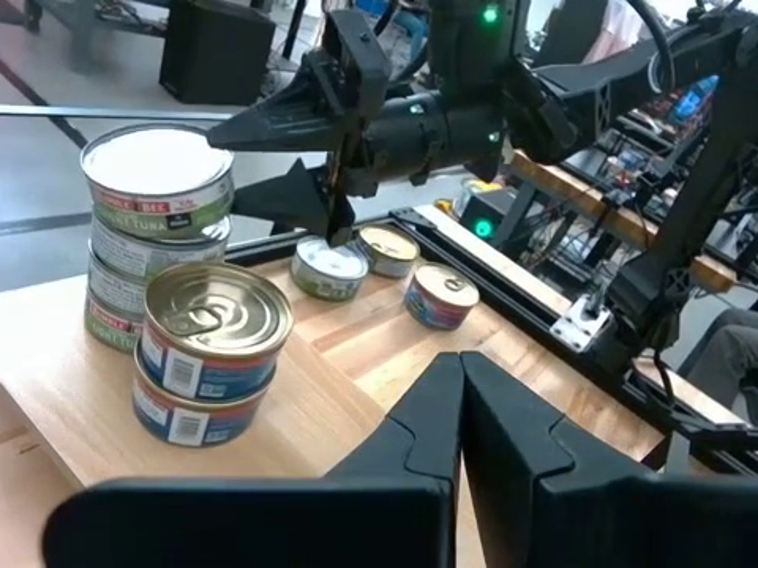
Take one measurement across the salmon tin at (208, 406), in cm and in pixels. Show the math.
True size ≈ 7.3 cm
Endpoints: (132, 397), (256, 413)
Size in the image = √((256 - 132)² + (413 - 397)²) = 125 px
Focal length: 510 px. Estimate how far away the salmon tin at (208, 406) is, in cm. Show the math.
Depth = focal length × true size / size in the image = 510 × 7.3 / 125 = 29.8 cm
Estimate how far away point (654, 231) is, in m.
1.547
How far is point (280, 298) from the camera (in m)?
0.332
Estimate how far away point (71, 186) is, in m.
2.002
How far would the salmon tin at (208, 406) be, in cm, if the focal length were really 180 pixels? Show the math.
Depth = focal length × true size / size in the image = 180 × 7.3 / 125 = 10.5 cm
